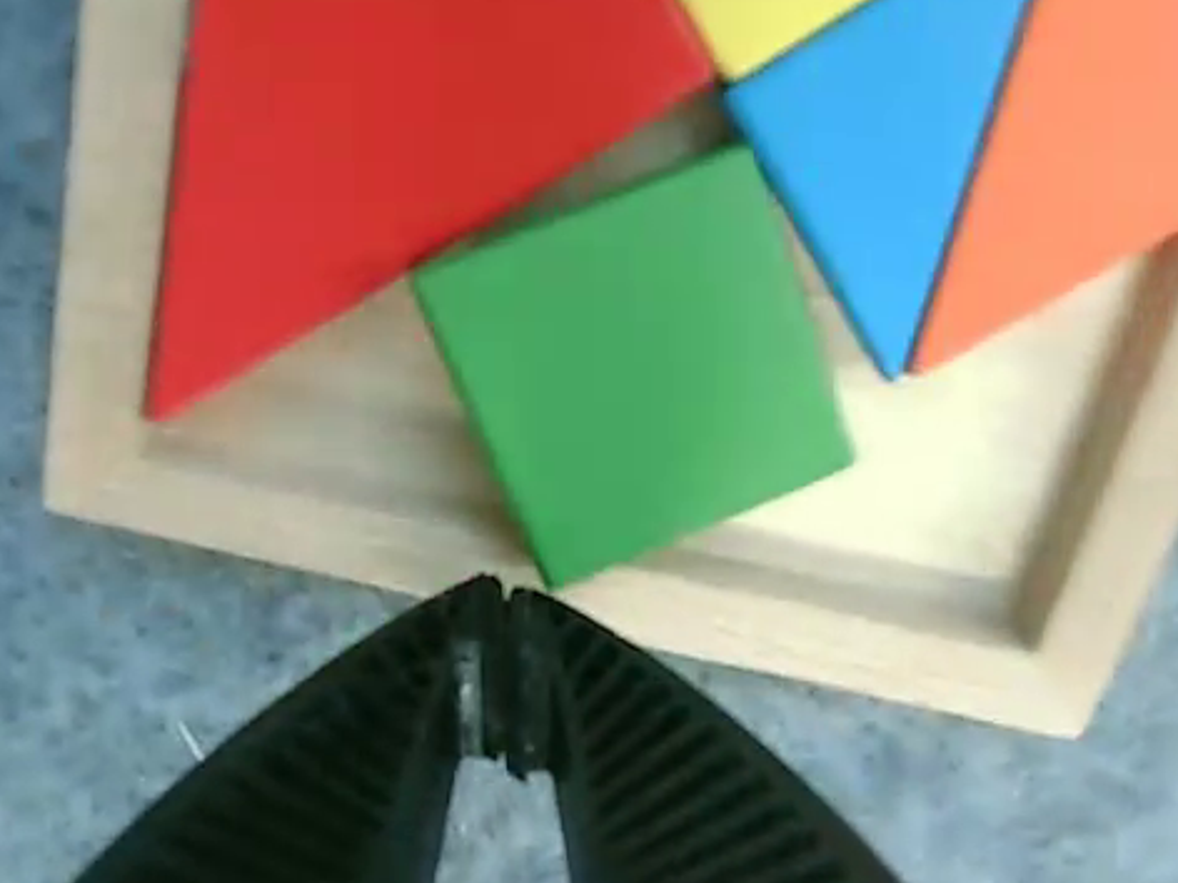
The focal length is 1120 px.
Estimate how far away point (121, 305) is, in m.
0.116
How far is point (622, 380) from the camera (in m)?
0.113
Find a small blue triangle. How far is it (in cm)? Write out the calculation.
Location: (892, 113)
Edges: (770, 65), (985, 137)
Size in the image = sqrt((985 - 770)**2 + (137 - 65)**2) = 227 px
Real size ~ 2.2 cm
Distance from the camera = focal length * real size / size in the image = 1120 * 2.2 / 227 = 10.9 cm
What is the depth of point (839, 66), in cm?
10.5
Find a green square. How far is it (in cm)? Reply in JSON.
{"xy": [630, 365], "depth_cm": 11.3}
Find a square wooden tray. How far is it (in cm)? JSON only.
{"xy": [101, 337], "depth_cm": 11.7}
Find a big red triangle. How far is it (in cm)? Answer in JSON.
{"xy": [383, 81], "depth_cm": 10.6}
